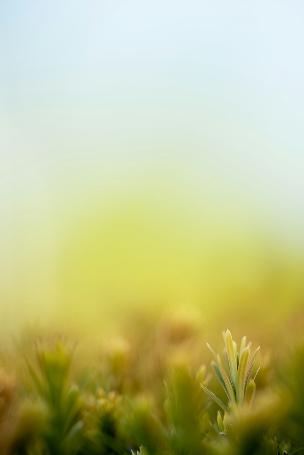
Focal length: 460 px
What's the range from the camera to the narrow green leaf @ (231, 358)?
Answer:
About 5.5in.
Report the depth value at the spot at pixel (233, 390).
Answer:
I'd say 5.6in.
How far into the scene is the spot at pixel (119, 361), counting from the camera?
Answer:
Around 7.5in.
Estimate the distance from the camera to the green plant sprout @ (234, 372).
Answer:
That's 5.6in.
Is the spot at pixel (294, 390) at less than 7in from the camera? Return a boolean.
Answer:
True
How far back from the lens is the spot at pixel (232, 360)?
Answer:
Looks like 5.6in.
